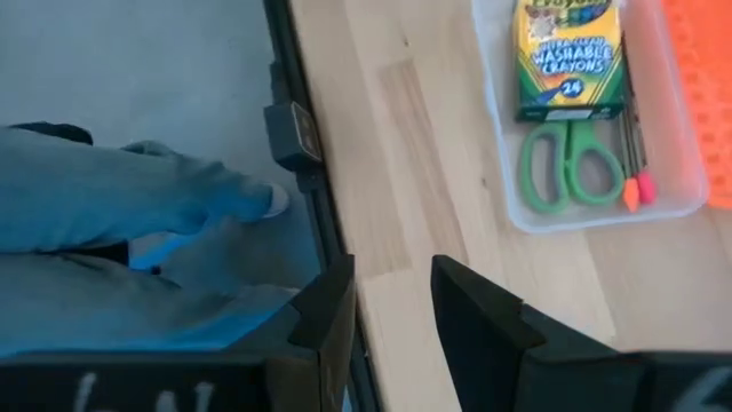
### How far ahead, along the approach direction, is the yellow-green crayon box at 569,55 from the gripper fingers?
0.204m

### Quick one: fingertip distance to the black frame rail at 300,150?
0.195m

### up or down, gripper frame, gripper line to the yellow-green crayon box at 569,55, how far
0.065m up

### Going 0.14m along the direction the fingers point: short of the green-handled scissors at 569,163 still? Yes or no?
Yes

